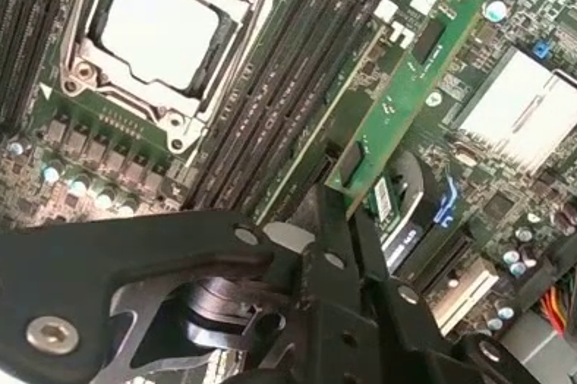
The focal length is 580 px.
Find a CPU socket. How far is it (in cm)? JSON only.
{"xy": [172, 12], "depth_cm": 24.7}
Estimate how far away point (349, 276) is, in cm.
12.4
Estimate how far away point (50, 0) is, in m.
0.253
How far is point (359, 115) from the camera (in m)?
0.274
